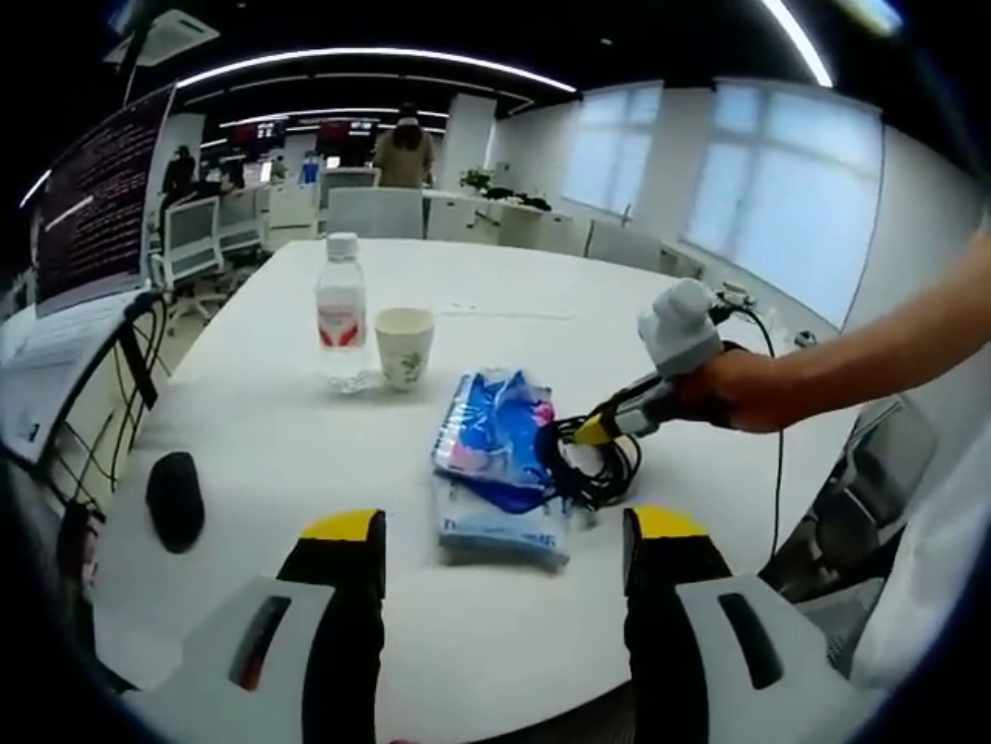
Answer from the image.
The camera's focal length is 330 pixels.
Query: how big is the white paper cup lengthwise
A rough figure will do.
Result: It comes to about 10 centimeters.
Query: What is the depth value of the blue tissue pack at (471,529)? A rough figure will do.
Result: The blue tissue pack at (471,529) sits about 22 centimeters away.
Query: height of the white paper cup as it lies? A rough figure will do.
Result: It stands 8 centimeters high.
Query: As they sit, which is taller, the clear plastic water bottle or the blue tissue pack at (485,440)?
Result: The clear plastic water bottle is taller.
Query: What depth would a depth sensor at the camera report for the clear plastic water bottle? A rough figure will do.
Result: Roughly 28 centimeters.
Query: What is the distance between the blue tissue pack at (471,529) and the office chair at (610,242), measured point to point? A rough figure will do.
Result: About 180 centimeters apart.
